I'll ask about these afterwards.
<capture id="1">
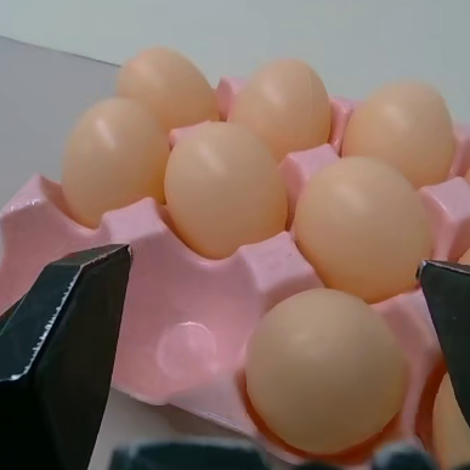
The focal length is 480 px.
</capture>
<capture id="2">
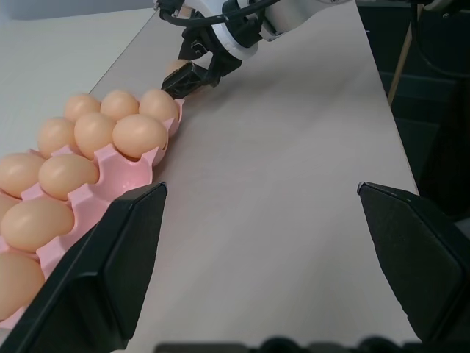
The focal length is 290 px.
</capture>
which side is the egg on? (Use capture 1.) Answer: right
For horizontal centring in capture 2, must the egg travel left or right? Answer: right
